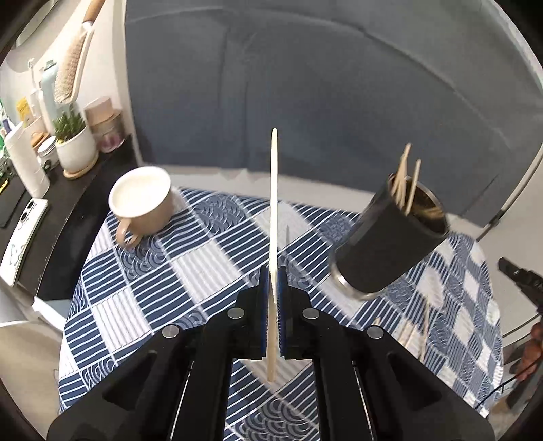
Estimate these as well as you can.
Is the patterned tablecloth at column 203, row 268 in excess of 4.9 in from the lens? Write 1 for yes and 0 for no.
1

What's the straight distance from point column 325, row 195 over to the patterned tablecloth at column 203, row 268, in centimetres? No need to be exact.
29 cm.

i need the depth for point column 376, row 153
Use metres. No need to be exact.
0.35 m.

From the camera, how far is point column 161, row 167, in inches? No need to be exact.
16 in.

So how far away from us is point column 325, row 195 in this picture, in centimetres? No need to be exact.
43 cm.

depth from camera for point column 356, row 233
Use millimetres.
259 mm.

